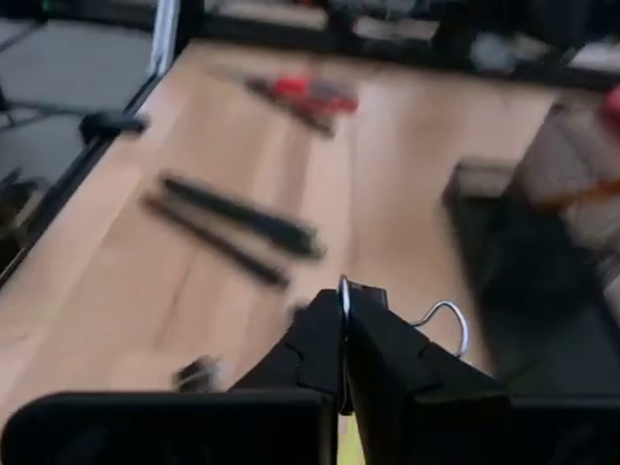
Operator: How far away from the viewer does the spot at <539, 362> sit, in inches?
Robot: 10.4 in
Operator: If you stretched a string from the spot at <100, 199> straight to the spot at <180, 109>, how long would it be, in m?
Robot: 0.147 m
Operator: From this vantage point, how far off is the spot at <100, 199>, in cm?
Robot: 32.0 cm
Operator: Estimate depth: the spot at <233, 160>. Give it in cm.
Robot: 37.3 cm
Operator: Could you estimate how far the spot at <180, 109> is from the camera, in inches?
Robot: 16.6 in
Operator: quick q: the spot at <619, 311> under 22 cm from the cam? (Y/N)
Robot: N
